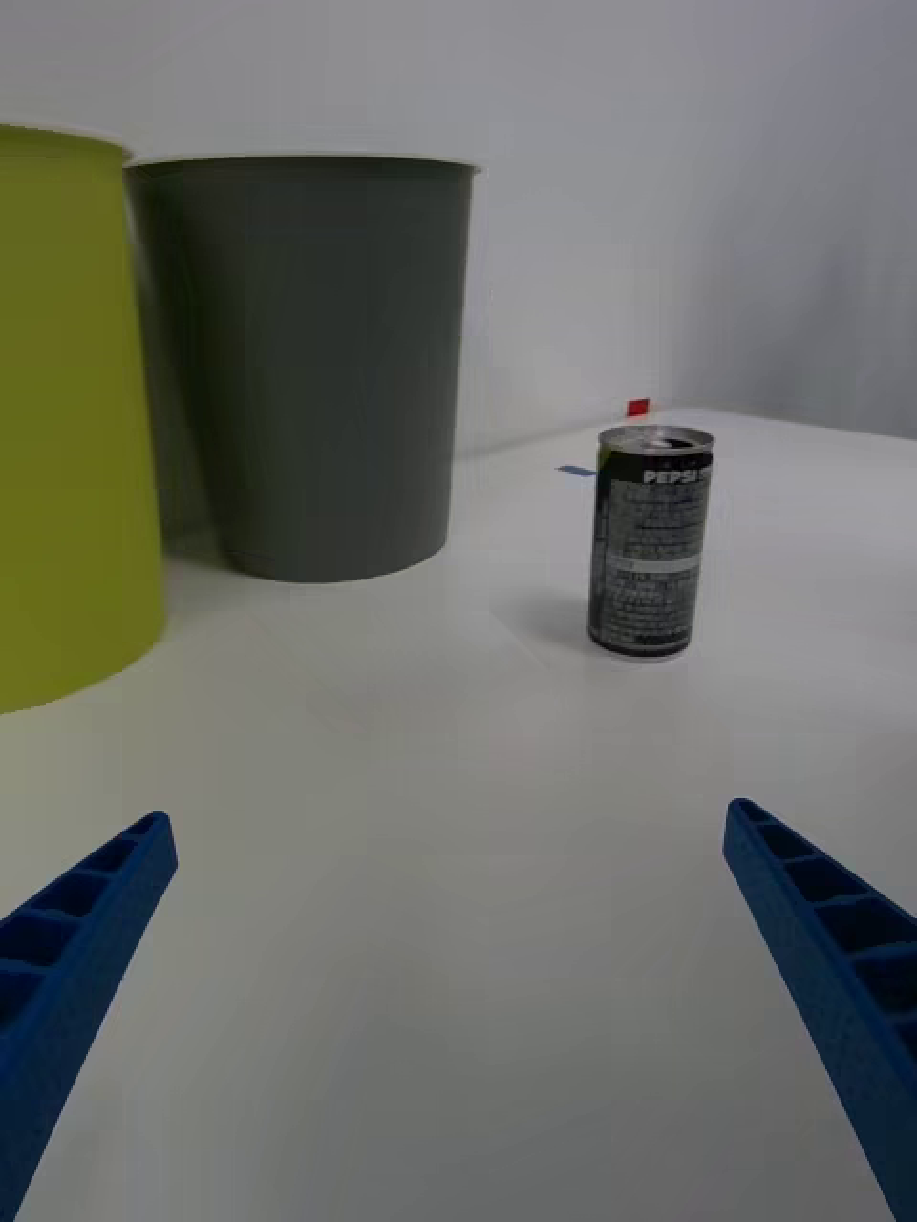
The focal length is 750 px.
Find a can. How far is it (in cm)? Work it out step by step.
Position in the image: (650, 541)
Edges: (633, 657), (659, 424)
Span in pixels = sqrt((659 - 633)^2 + (657 - 424)^2) = 234 px
True span ≈ 11.2 cm
Depth = focal length * true span / span in pixels = 750 * 11.2 / 234 = 35.9 cm
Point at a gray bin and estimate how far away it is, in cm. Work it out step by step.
Position in the image: (316, 363)
Edges: (301, 157), (301, 583)
Span in pixels = 583 - 157 = 426 px
True span ≈ 22.6 cm
Depth = focal length * true span / span in pixels = 750 * 22.6 / 426 = 39.8 cm
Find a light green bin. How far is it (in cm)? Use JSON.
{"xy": [58, 411], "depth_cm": 30.4}
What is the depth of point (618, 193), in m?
0.754
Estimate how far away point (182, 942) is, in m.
0.221
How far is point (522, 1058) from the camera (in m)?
0.186
